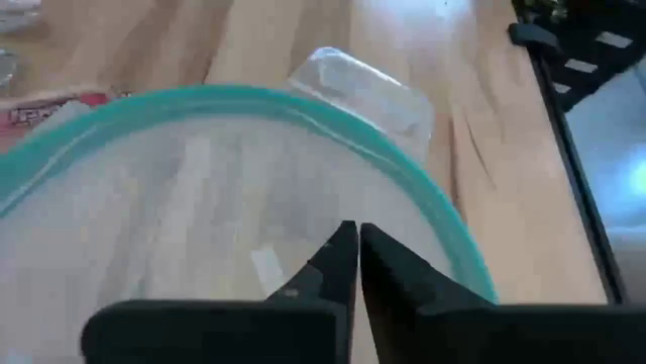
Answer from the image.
[INFO] the red packet at x=50, y=109 camera depth: 17.4 cm
[INFO] the surface at x=182, y=160 range from camera: 20.4 cm
[INFO] the surface at x=572, y=226 depth estimate: 21.7 cm
[INFO] the surface at x=223, y=39 behind the surface at x=407, y=276 (depth): 14.8 cm
[INFO] the surface at x=342, y=184 camera depth: 22.1 cm
[INFO] distance between the red packet at x=50, y=109 and the surface at x=182, y=160: 7.0 cm
